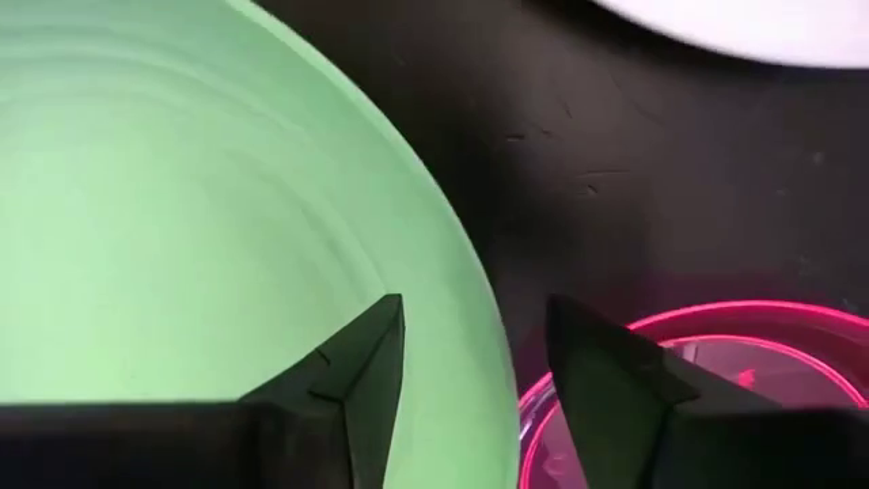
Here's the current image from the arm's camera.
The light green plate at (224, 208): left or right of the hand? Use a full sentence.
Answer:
The light green plate at (224, 208) lies to the gripper's left.
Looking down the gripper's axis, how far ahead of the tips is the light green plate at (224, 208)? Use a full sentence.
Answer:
The forward distance from the fingertips along the tool axis to the light green plate at (224, 208) is 1.3 in.
